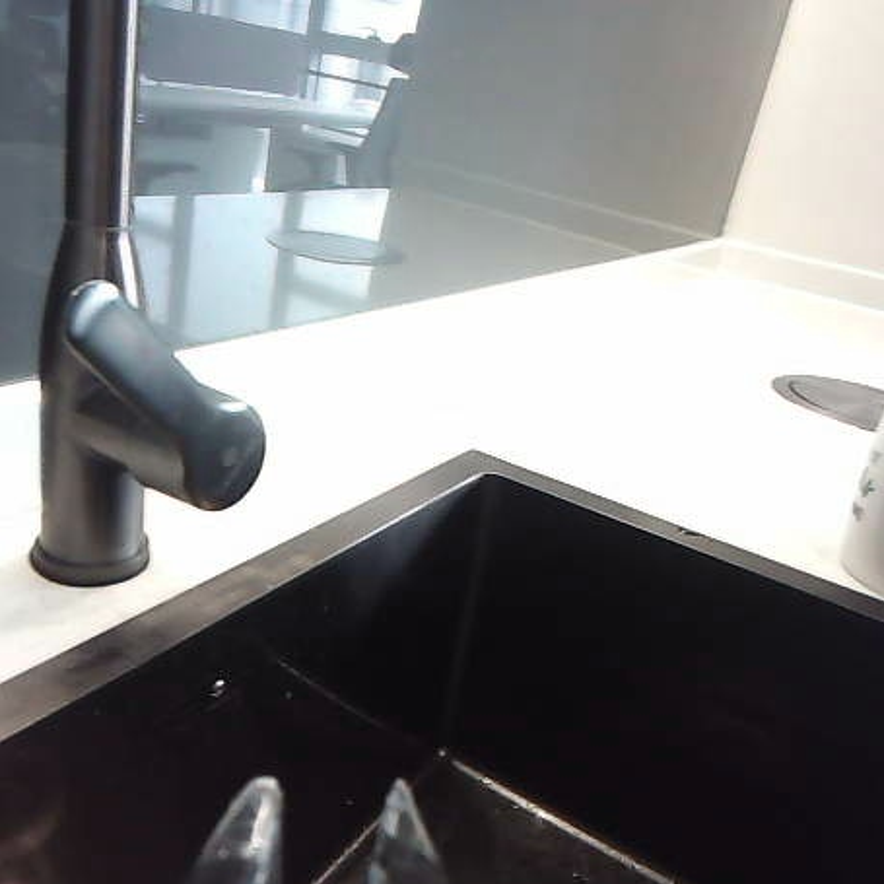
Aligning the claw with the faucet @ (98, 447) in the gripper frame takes 5 inches left and 3 inches down.
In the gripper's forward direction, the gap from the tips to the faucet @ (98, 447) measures 9 inches.
